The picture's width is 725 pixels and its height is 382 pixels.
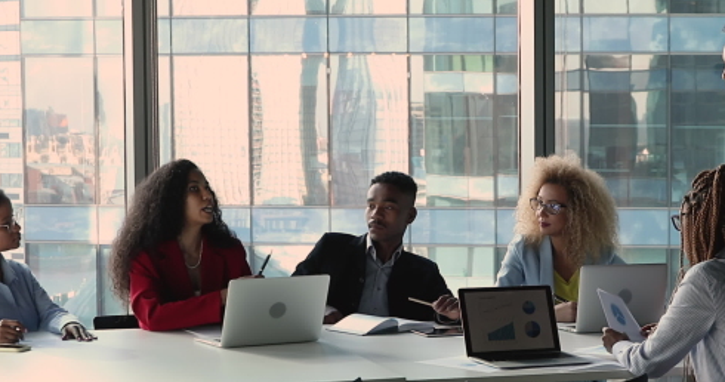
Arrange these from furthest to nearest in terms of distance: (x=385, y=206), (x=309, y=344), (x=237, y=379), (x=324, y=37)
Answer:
(x=324, y=37)
(x=385, y=206)
(x=309, y=344)
(x=237, y=379)

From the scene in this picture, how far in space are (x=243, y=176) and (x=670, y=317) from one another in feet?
7.92

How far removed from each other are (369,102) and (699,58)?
1.50 meters

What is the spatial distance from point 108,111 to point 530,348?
2.26m

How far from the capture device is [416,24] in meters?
5.11

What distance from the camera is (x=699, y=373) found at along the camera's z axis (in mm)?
3000

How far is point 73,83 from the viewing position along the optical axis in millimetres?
4827

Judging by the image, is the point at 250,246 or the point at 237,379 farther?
the point at 250,246

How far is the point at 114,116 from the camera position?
488 cm

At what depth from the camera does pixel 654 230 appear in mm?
5244

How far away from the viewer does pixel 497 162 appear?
5222 mm

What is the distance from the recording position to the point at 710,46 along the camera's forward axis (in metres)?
5.30

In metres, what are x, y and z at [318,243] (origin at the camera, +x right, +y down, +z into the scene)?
(-0.15, 0.19, 4.35)

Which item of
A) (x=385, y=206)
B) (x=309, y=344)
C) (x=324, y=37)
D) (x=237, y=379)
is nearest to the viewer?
(x=237, y=379)

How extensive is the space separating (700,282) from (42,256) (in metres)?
2.85

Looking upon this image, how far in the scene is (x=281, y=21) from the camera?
16.4ft

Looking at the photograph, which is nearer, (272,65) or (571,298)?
(571,298)

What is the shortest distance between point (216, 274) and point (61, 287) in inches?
44.8

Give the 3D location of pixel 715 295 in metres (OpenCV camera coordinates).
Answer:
(0.87, 0.26, 2.92)

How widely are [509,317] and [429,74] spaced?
1979mm

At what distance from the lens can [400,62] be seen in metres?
5.11

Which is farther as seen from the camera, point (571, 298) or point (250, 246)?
point (250, 246)

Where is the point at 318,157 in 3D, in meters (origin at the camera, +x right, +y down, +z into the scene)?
(-0.18, -0.14, 5.05)
